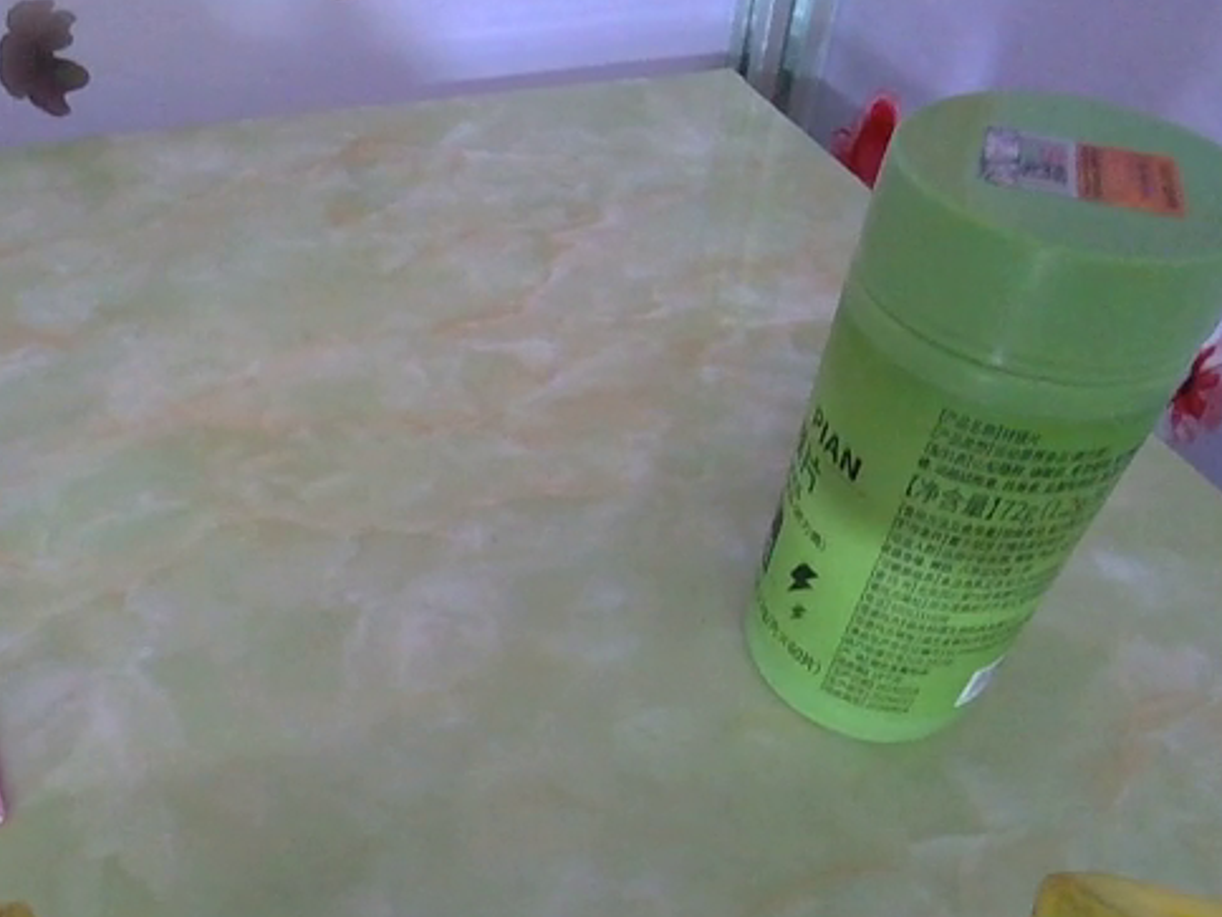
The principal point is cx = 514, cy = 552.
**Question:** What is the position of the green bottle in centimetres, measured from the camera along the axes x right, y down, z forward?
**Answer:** (6.9, -0.4, 15.0)

